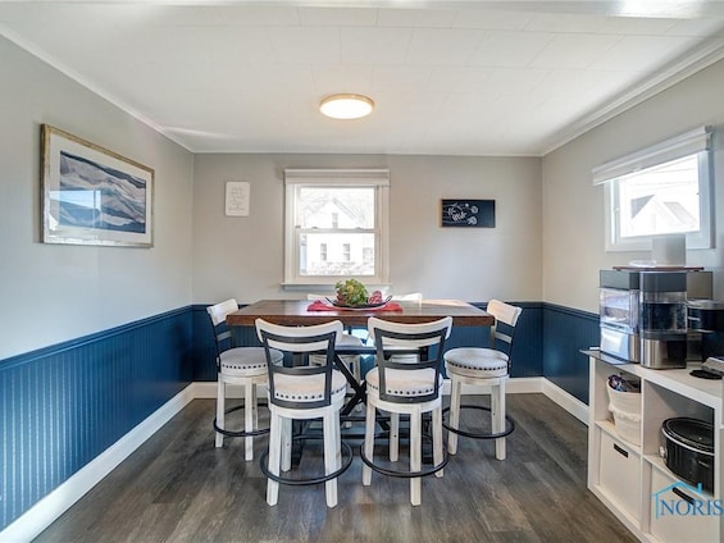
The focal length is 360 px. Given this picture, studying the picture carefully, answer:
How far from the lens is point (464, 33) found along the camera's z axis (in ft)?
5.64

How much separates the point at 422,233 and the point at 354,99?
5.32ft

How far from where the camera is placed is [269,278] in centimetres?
363

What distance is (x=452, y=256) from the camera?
142 inches

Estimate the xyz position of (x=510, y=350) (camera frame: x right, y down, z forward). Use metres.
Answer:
(0.98, 0.52, 2.30)

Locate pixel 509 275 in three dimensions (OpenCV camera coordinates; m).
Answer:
(1.53, 0.05, 3.61)

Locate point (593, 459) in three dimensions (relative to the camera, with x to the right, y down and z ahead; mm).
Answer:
(1352, 1093, 2003)

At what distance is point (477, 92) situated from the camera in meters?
2.31

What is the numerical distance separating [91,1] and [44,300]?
1.47 m

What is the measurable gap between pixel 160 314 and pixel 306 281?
1276 mm

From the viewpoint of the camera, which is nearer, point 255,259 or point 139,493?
point 139,493

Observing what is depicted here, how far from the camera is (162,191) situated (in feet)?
10.3

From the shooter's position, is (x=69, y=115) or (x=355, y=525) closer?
(x=355, y=525)

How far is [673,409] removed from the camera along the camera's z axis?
1642 mm

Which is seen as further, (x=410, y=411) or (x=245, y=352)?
(x=245, y=352)

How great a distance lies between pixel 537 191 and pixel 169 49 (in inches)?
130

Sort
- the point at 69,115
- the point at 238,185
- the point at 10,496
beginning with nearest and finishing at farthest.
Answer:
the point at 10,496 → the point at 69,115 → the point at 238,185

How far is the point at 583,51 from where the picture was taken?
1.82 meters

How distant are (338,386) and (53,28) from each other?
2.24m

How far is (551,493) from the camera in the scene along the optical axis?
2.03 m

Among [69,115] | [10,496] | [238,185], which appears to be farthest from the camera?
[238,185]

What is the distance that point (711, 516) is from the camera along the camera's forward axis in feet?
4.38

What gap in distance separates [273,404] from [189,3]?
70.3 inches
